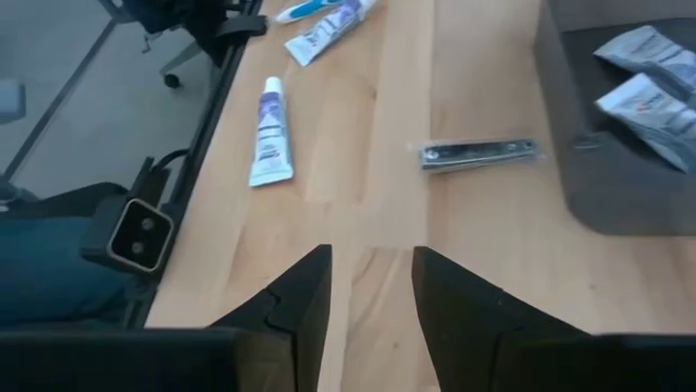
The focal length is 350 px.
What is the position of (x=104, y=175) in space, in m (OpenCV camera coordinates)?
(-1.046, -0.097, 1.524)

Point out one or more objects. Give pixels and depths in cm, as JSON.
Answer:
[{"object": "little silvery tube", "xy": [479, 154], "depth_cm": 24.4}]

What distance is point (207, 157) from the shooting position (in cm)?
30.9

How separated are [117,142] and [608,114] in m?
1.844

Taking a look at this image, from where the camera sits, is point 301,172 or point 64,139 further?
point 64,139

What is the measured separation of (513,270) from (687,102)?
15.4cm

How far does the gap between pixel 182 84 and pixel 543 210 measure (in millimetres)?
1819

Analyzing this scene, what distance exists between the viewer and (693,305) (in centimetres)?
18.3

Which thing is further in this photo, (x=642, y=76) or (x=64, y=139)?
(x=64, y=139)

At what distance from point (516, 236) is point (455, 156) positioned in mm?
66

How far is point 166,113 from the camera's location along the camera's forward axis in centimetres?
162.0

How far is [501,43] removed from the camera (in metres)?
0.296

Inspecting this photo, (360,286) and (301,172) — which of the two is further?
(301,172)

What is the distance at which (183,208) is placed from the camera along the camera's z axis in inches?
11.25

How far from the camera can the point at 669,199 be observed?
20.5 cm

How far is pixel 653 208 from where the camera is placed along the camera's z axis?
205 mm

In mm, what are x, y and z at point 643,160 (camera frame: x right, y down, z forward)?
(189, -24, 221)

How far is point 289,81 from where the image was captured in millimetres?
331
